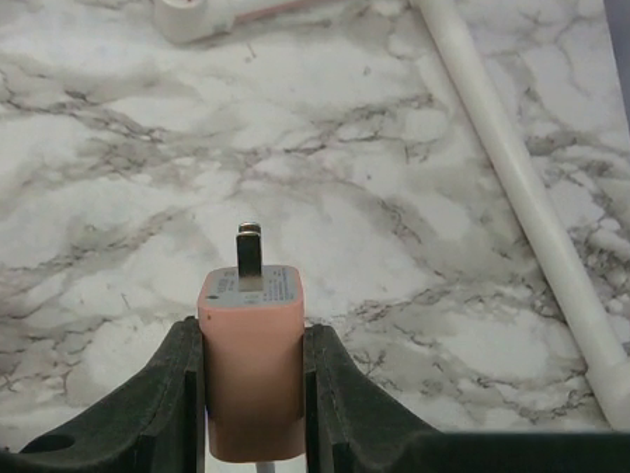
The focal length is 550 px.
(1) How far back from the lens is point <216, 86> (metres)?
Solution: 0.388 m
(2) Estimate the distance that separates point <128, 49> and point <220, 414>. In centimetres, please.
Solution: 32.1 cm
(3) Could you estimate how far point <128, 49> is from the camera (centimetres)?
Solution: 38.0 cm
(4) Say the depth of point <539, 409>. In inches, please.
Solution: 15.0 in
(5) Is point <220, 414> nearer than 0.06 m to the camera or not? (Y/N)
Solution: N
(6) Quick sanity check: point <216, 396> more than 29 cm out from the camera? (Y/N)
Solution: N
